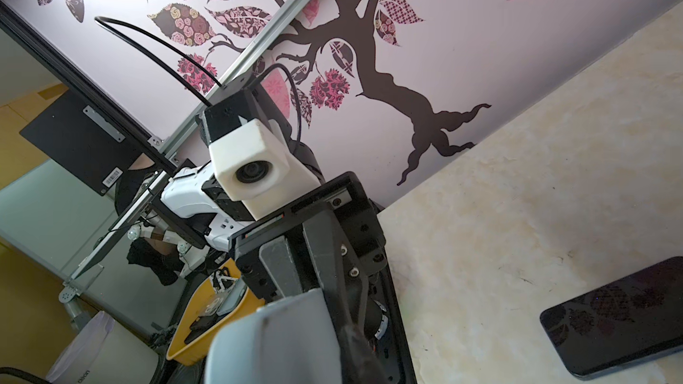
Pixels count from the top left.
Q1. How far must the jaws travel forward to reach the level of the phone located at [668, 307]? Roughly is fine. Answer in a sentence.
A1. Moving straight along its axis, the tool tip reaches the level of the phone located at [668, 307] after 15 cm.

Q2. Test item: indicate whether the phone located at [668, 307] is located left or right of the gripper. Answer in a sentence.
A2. To center on the phone located at [668, 307], the arm must translate right.

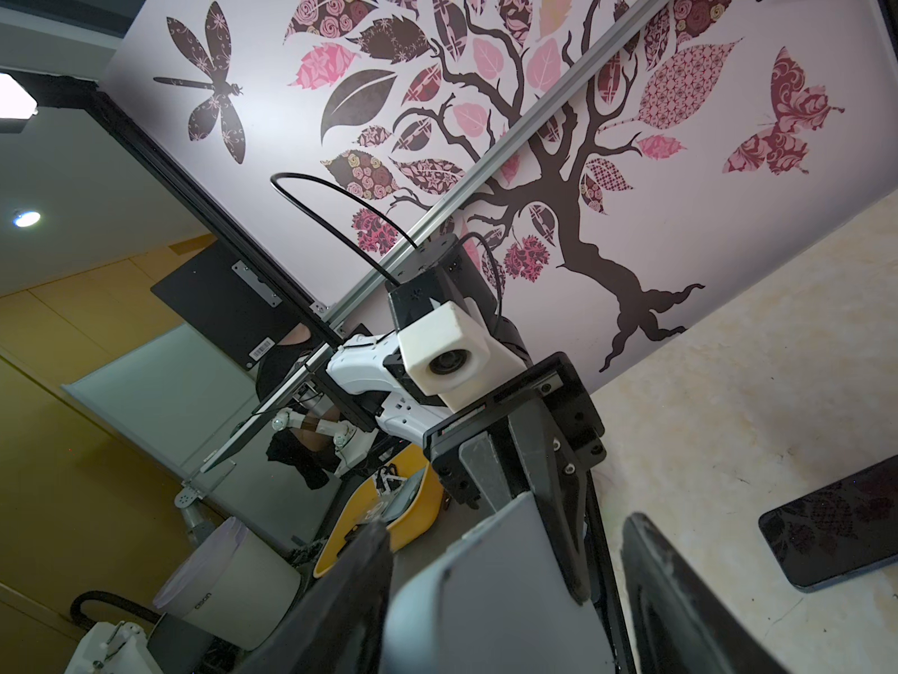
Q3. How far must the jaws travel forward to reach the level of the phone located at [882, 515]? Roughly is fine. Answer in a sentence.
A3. Moving straight along its axis, the tool tip reaches the level of the phone located at [882, 515] after 16 cm.

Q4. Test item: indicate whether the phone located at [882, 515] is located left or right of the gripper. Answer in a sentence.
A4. To center on the phone located at [882, 515], the arm must translate right.

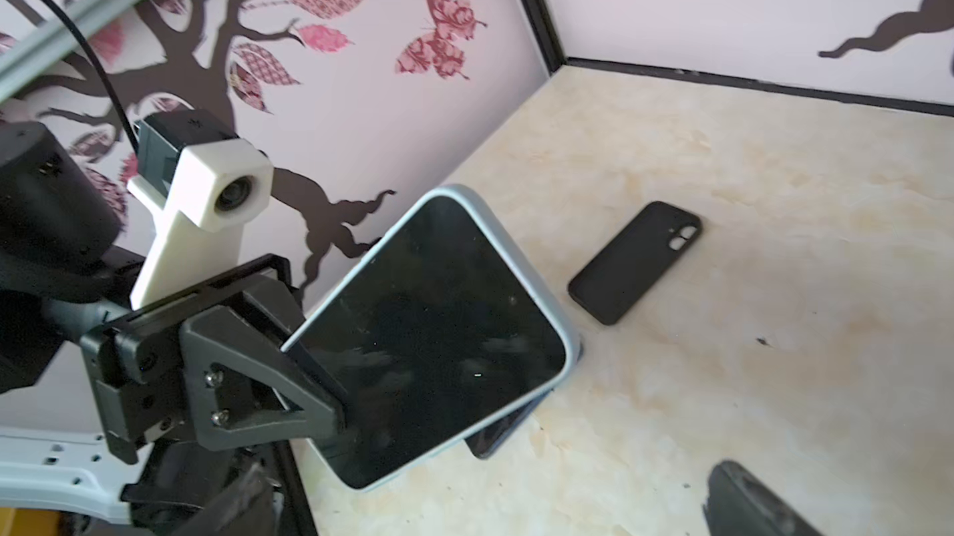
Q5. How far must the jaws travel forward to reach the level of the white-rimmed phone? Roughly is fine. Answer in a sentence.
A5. Moving straight along its axis, the tool tip reaches the level of the white-rimmed phone after 7 cm.

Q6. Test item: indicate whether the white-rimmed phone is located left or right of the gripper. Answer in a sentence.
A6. To center on the white-rimmed phone, the arm must translate left.

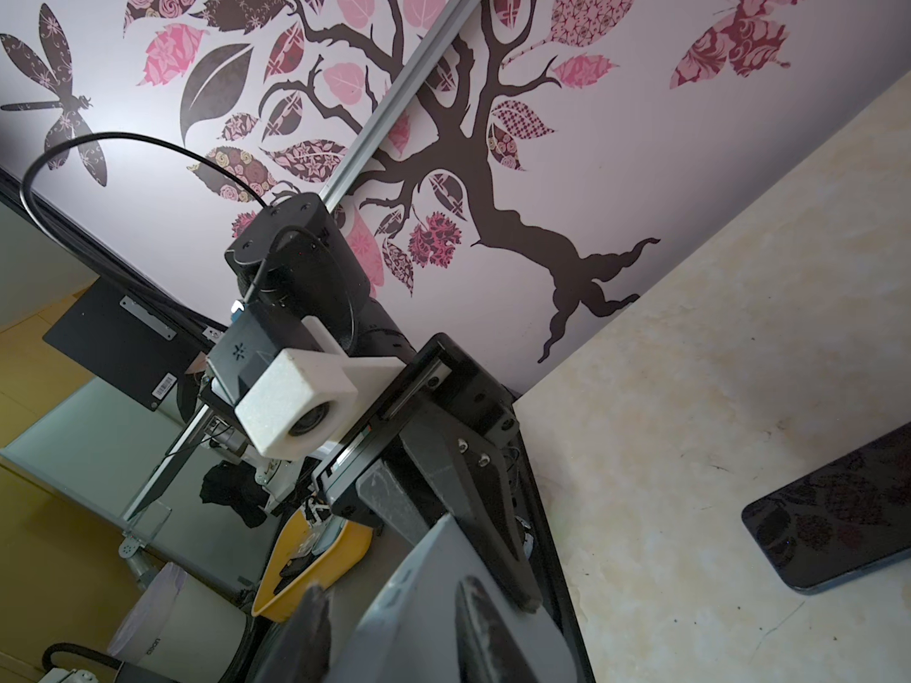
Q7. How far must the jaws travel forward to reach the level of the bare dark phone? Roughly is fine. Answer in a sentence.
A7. Moving straight along its axis, the tool tip reaches the level of the bare dark phone after 15 cm.

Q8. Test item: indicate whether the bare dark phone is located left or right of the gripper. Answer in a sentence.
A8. To center on the bare dark phone, the arm must translate right.

